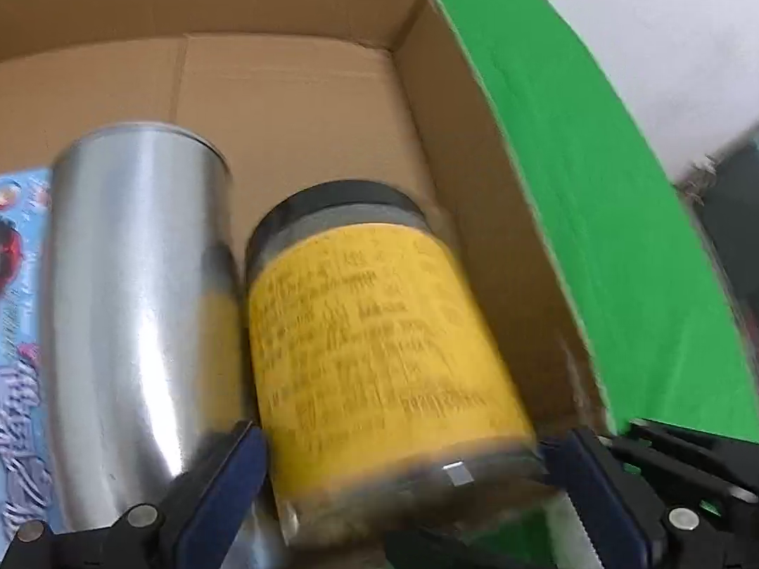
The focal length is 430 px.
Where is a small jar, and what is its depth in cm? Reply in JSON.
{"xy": [390, 406], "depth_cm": 11.1}
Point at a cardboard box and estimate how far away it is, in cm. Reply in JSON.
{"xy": [311, 70], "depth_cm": 29.3}
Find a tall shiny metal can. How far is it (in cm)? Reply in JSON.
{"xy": [140, 314], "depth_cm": 11.1}
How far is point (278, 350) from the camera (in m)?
0.128
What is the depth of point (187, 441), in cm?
10.8
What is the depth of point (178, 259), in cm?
12.6
